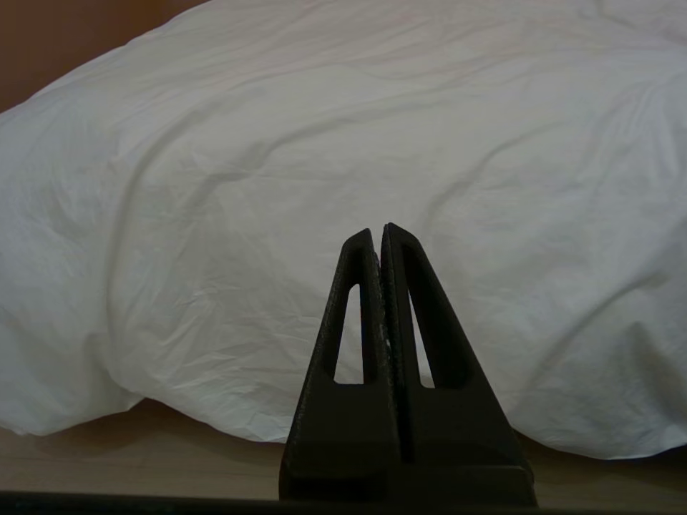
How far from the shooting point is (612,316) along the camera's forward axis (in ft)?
1.55

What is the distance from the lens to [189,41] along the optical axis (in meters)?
0.86

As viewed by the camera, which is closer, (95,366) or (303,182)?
(303,182)

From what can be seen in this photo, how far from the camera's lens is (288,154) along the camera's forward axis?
0.52 metres

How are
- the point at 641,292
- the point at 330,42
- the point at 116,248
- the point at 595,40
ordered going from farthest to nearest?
the point at 330,42 > the point at 595,40 > the point at 116,248 > the point at 641,292

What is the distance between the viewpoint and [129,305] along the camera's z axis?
0.56 m

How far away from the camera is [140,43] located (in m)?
0.89

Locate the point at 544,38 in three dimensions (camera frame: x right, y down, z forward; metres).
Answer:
(0.304, -0.330, 0.706)

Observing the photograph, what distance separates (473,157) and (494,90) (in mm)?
100

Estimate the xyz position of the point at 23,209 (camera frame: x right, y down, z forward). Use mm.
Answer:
(-393, -58, 563)

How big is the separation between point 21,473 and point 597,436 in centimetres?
94.5

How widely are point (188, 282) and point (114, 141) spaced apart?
187mm

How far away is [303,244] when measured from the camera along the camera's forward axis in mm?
508

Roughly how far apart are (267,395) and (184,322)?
0.470 feet

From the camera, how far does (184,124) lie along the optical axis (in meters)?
0.55

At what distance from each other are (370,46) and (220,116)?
12.12 inches

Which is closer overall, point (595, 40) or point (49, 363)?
point (49, 363)

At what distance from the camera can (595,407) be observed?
1.713 feet

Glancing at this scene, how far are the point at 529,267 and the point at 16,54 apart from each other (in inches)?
73.45

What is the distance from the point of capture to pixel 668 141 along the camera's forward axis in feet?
1.58

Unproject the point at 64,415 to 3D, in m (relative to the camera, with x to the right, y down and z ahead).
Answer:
(-0.386, 0.219, 0.633)

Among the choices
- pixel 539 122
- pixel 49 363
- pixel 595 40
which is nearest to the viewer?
pixel 539 122

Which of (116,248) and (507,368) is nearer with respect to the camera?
(507,368)
